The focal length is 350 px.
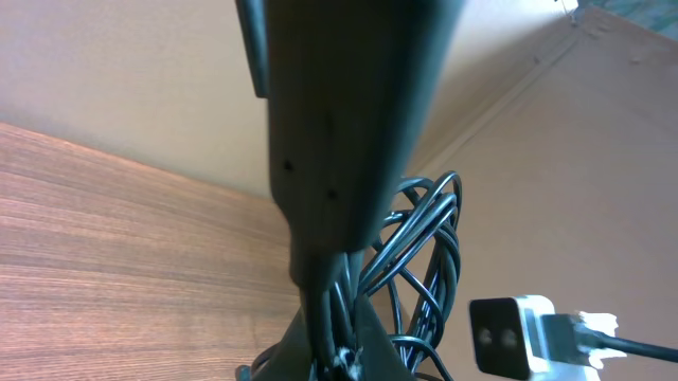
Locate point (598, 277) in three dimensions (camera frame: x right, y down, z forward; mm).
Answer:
(486, 163, 638)

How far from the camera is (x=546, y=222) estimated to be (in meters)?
0.72

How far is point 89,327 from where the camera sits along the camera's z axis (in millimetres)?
374

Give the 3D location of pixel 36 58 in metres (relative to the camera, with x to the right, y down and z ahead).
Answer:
(-0.400, -0.175, 0.448)

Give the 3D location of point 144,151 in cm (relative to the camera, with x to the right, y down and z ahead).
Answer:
(-34.6, -7.0, 60.4)

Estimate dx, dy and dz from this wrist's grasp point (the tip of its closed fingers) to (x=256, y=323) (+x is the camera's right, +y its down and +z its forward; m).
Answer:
(-0.129, 0.173, 0.441)

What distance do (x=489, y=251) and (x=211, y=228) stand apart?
0.61m

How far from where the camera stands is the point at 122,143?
1.896 ft

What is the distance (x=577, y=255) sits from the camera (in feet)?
2.19

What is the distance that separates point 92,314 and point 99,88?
325 mm

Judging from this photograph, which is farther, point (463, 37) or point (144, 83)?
point (463, 37)

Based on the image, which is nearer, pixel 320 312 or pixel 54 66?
pixel 320 312

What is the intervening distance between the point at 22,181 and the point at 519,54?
93.6cm

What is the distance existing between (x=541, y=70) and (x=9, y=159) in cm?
99.0

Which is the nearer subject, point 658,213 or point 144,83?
point 144,83

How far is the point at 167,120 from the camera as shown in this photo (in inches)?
22.86

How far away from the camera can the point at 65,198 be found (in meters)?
0.46

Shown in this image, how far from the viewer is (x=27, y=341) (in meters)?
0.33

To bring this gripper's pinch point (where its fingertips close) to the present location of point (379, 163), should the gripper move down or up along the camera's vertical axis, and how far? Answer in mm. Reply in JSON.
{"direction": "up", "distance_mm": 38}

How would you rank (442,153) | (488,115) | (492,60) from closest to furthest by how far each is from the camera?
(492,60) < (488,115) < (442,153)

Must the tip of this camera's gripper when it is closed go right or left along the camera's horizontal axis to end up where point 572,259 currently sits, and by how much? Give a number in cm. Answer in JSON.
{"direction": "right", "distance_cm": 46.2}

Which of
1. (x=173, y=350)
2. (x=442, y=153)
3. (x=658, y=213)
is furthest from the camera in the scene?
(x=442, y=153)

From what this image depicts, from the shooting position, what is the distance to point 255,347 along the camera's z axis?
50.4cm

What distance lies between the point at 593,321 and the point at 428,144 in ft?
2.44

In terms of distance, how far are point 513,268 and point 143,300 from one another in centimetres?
70.5

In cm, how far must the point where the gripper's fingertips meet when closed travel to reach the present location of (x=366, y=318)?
2.0

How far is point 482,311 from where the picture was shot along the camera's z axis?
200 mm
